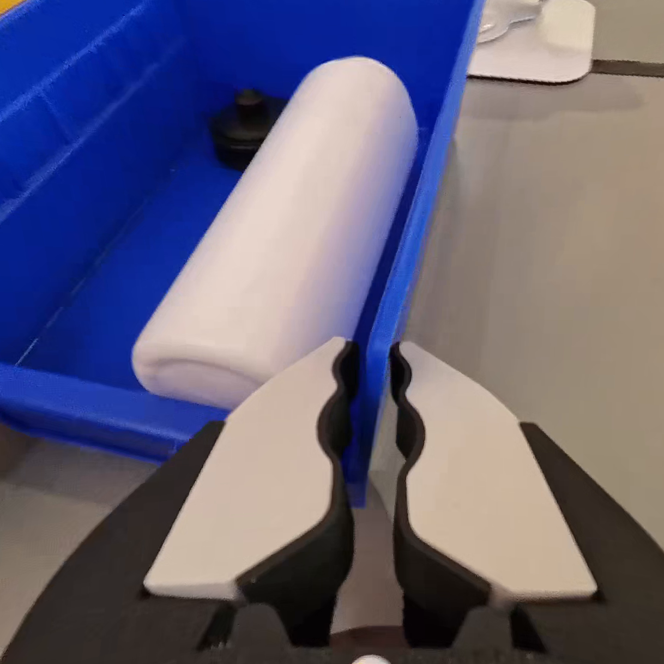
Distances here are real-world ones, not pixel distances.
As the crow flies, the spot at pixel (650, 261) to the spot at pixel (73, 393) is 28 cm.
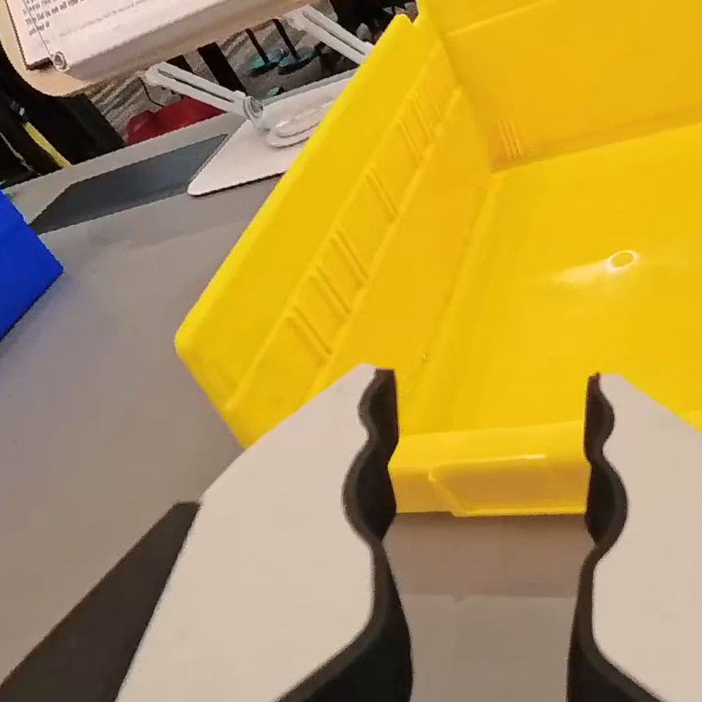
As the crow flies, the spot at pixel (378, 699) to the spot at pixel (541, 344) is 24 cm.
